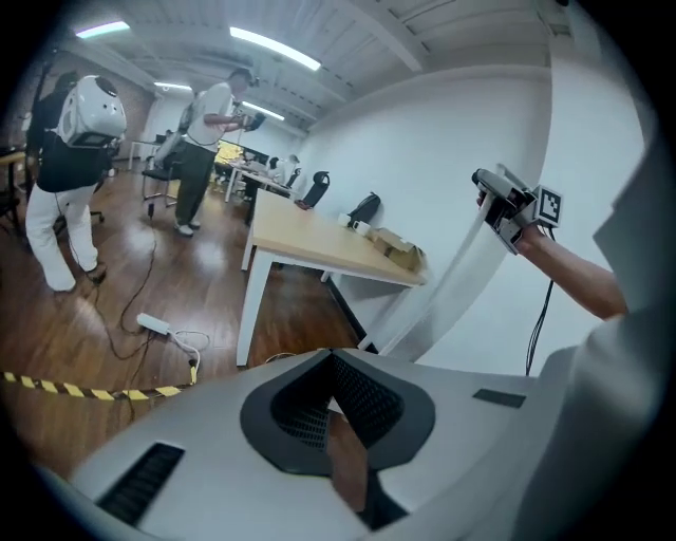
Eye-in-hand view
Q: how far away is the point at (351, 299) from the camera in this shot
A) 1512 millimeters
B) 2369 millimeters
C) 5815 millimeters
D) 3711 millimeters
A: A
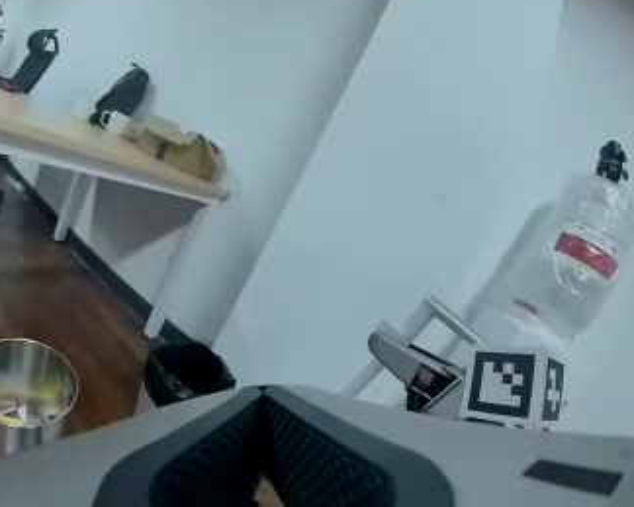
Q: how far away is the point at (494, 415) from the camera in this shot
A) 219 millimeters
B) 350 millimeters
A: A
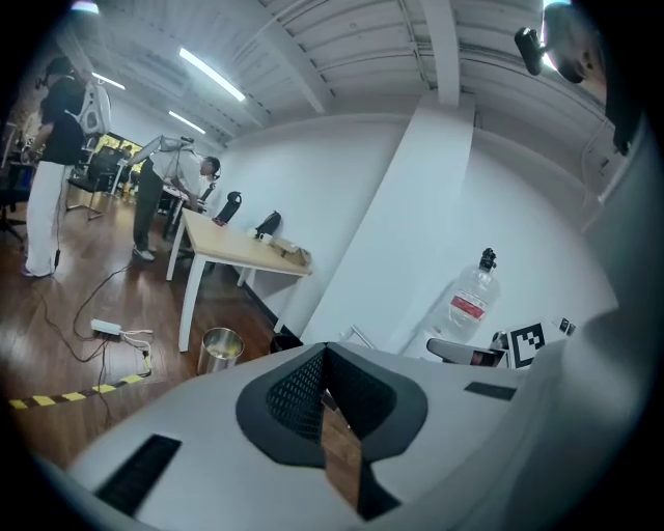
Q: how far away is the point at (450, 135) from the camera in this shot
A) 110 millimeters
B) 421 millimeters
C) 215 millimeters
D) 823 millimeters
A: D
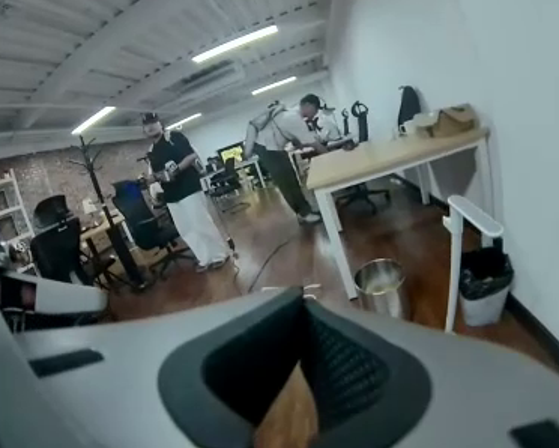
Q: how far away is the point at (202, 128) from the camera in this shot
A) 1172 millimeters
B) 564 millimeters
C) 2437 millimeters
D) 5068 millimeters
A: D
